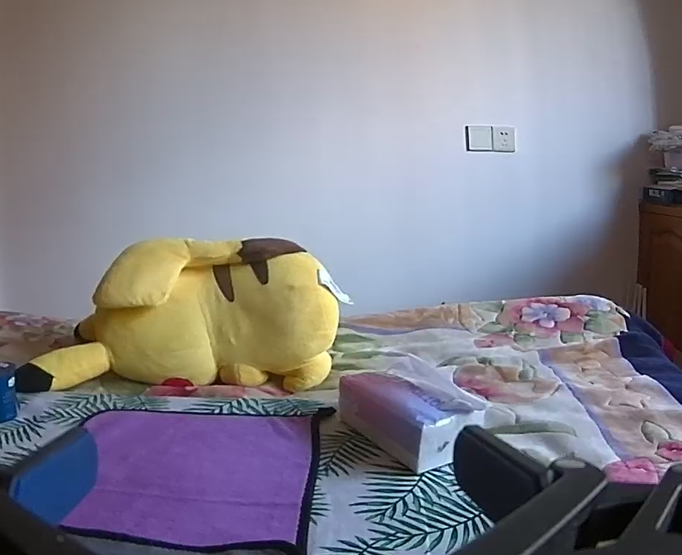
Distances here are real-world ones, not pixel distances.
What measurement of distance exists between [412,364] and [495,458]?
478 millimetres

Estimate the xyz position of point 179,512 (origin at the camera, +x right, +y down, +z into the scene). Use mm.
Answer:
(-135, 200, 416)

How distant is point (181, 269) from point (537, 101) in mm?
1412

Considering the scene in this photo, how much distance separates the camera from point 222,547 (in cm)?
35.6

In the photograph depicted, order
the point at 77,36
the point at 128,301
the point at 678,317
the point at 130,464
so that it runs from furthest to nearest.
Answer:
the point at 77,36 → the point at 678,317 → the point at 128,301 → the point at 130,464

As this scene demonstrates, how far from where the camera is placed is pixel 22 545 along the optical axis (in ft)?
0.187

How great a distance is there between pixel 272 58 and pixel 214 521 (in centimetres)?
158.8

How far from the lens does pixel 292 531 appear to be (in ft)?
1.303

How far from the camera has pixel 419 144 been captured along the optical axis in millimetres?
1730

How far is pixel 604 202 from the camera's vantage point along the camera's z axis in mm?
1732

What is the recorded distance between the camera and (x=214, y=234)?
1796 millimetres

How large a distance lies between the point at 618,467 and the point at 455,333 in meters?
0.494

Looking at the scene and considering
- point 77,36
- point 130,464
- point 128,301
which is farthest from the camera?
point 77,36

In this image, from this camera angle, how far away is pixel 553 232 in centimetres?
175.9

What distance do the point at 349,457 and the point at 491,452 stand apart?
1.465 ft

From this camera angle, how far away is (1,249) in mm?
1810

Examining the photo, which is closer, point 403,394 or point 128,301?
point 403,394

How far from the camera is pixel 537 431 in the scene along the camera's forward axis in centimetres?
60.6

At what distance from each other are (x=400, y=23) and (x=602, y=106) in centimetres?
75.5

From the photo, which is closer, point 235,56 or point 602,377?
point 602,377

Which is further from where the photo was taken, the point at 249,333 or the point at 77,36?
the point at 77,36

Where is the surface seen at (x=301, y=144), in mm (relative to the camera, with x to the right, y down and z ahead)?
(-124, -437, 1738)

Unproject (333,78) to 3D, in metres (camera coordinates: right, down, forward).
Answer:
(-0.013, -0.653, 1.697)
